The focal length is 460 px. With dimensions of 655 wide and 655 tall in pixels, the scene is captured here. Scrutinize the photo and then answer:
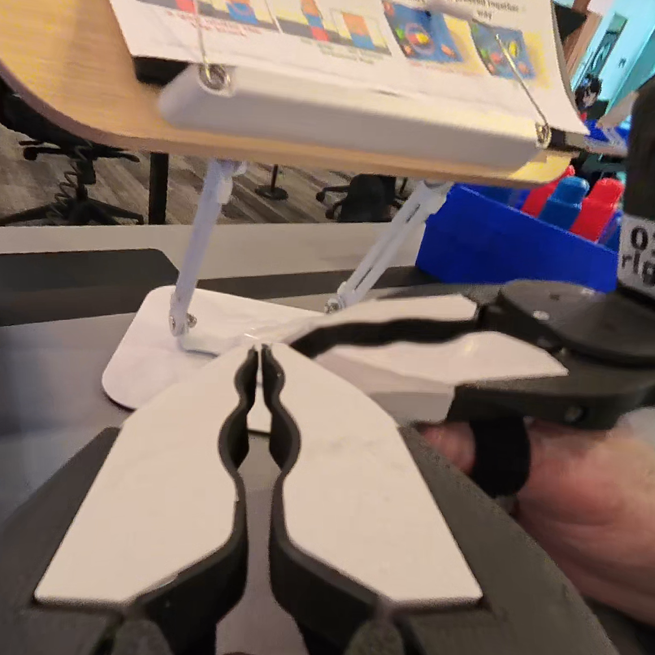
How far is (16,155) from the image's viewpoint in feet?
9.46

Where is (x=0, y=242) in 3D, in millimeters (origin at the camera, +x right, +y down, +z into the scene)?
(-305, -77, 394)

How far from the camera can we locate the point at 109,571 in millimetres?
58

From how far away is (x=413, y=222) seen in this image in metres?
0.33

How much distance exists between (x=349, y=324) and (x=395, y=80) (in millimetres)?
128

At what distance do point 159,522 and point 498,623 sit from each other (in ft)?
0.17

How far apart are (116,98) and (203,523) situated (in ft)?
0.56

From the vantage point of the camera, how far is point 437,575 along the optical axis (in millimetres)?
65

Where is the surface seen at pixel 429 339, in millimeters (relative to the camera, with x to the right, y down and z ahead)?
(39, 7, 196)

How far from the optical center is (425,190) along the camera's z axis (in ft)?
1.03

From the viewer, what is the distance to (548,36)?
340 millimetres

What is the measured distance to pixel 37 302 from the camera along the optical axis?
12.93 inches

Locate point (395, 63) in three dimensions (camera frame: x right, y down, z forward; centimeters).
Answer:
(2.9, -12.4, 24.8)

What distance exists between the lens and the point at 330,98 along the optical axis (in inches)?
7.89

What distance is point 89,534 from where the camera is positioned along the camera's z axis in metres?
0.06
